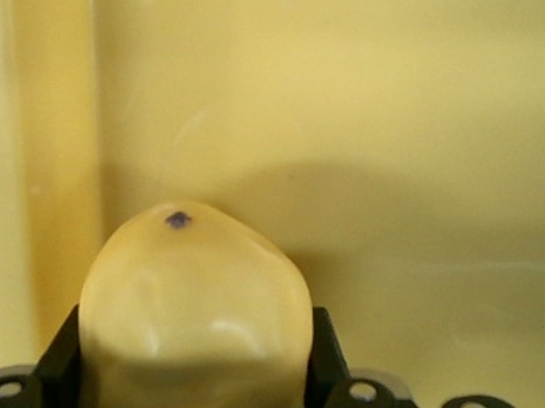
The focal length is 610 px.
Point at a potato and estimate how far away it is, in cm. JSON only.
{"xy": [187, 339], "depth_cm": 11.3}
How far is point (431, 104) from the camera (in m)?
0.162
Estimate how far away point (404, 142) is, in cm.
16.6
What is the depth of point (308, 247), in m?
0.180
